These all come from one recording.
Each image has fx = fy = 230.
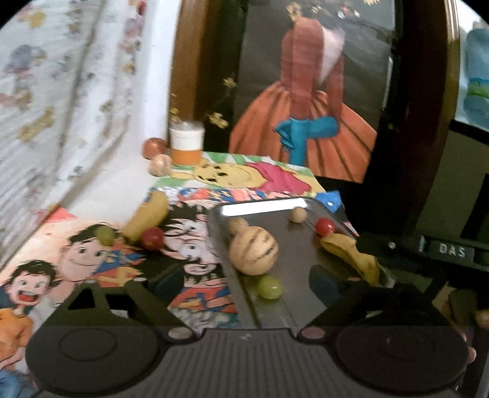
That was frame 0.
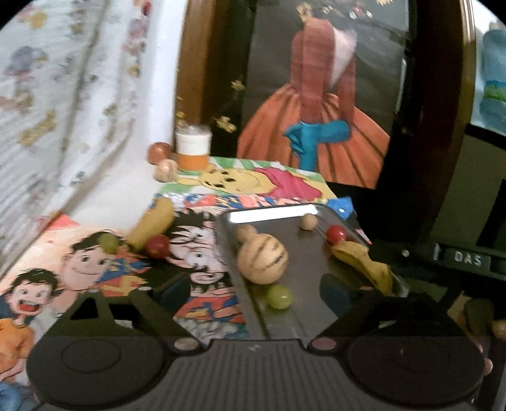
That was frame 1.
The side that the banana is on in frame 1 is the right.
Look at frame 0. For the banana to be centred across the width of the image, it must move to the left.
